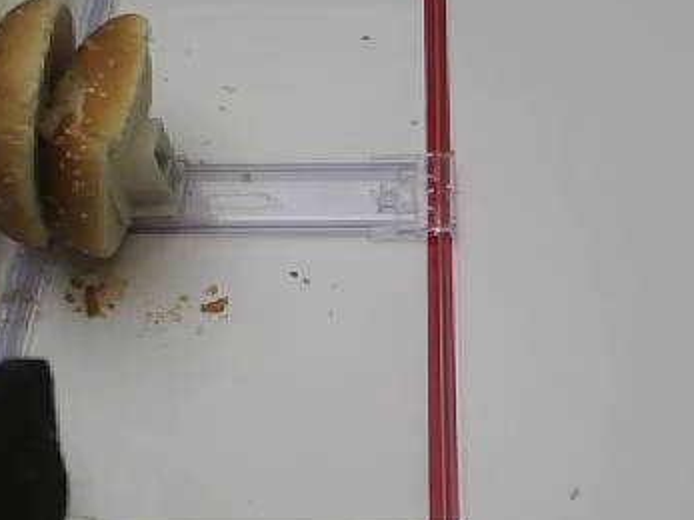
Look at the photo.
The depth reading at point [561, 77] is 43.6 cm.
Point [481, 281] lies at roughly 38.3 cm from the camera.
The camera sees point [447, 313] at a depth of 37.7 cm.
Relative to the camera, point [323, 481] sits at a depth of 34.6 cm.
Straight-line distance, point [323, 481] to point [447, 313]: 7.8 cm.
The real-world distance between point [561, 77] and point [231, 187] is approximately 15.7 cm.
